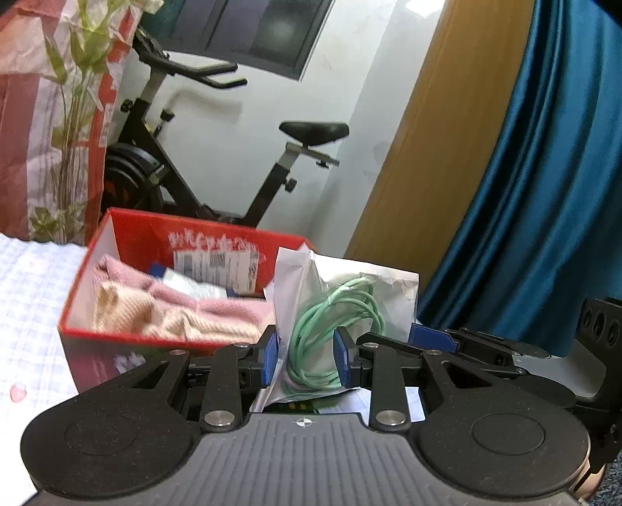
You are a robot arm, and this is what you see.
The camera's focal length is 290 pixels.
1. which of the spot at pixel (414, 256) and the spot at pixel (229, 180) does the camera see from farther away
The spot at pixel (229, 180).
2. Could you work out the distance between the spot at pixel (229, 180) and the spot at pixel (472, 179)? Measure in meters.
0.990 m.
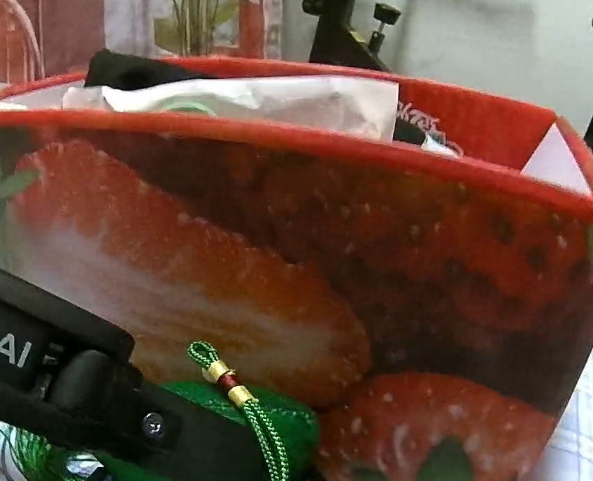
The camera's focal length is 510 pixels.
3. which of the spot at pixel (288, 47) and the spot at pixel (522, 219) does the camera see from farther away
The spot at pixel (288, 47).
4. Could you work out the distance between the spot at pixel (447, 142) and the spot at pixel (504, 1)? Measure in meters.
0.973 m.
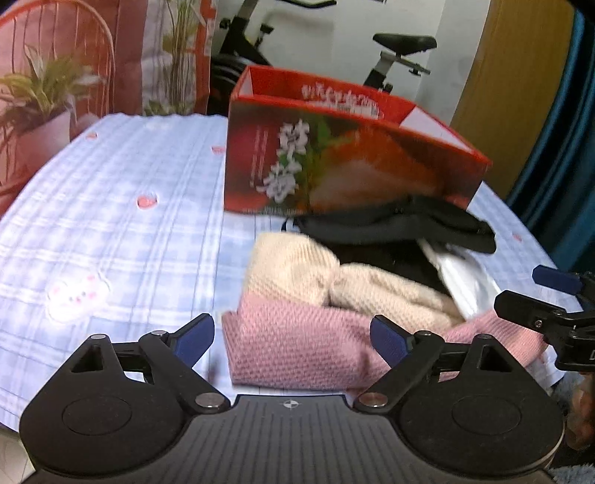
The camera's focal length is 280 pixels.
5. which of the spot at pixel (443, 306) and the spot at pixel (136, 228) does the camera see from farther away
The spot at pixel (136, 228).
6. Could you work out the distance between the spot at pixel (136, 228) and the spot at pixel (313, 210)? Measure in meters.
0.190 m.
